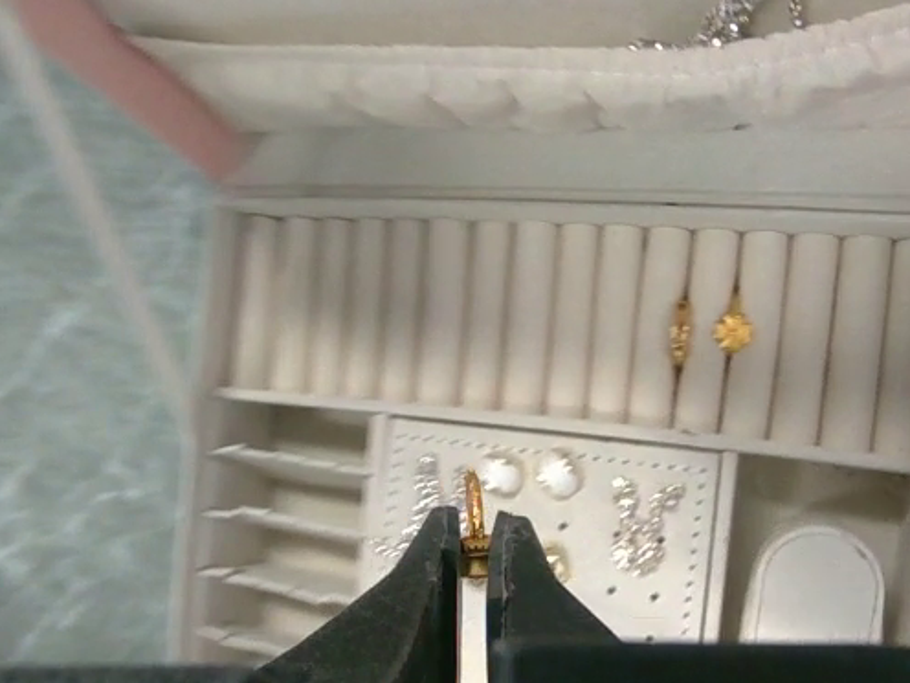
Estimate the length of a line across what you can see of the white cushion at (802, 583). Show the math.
Physical size ≈ 3.3 cm
Edge pixels: (749, 583), (883, 583)
Apparent size = 883 - 749 = 134 px
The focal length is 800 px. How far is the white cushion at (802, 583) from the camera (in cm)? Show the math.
Distance = focal length · physical size / apparent size = 800 · 3.3 / 134 = 19.7 cm
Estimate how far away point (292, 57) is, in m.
0.207
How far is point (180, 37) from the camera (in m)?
0.213
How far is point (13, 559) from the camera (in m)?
0.395
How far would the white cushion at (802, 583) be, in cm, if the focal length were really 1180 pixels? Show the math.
Distance = focal length · physical size / apparent size = 1180 · 3.3 / 134 = 29.1 cm
